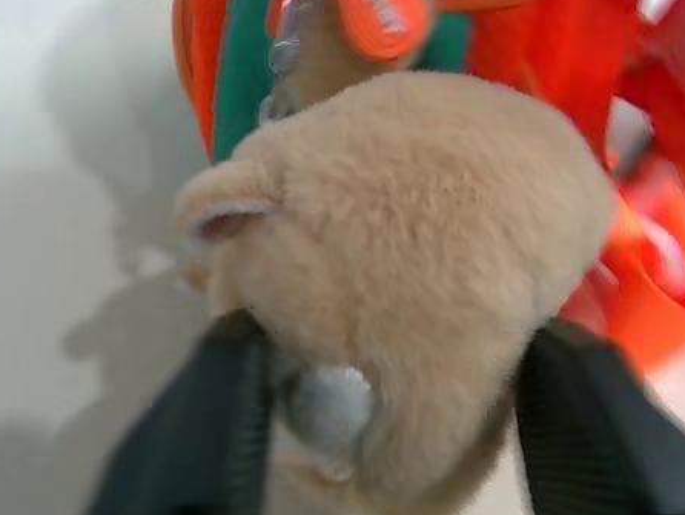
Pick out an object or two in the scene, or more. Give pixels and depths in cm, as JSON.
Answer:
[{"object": "tan plush toy", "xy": [395, 269], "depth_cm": 8.0}]

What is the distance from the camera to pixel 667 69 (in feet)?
0.672

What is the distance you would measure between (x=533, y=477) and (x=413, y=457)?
0.017 metres

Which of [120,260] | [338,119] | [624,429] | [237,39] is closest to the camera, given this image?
[624,429]

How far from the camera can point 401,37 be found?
0.350 feet

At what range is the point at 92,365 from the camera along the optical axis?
171mm

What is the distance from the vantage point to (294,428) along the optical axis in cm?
8.5

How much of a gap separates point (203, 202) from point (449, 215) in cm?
3.7

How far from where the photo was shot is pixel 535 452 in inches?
3.20

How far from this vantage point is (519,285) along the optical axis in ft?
0.267

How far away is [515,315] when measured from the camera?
81 millimetres

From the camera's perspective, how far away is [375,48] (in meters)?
0.106

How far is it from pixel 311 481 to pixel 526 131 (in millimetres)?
63

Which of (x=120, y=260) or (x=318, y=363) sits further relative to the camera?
(x=120, y=260)

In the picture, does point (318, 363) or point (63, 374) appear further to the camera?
point (63, 374)

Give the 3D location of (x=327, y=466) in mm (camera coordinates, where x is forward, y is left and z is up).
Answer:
(87, 2, -31)

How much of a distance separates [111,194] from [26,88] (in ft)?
0.253

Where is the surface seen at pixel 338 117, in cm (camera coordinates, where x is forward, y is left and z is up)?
(9.4, 0.1, 2.1)
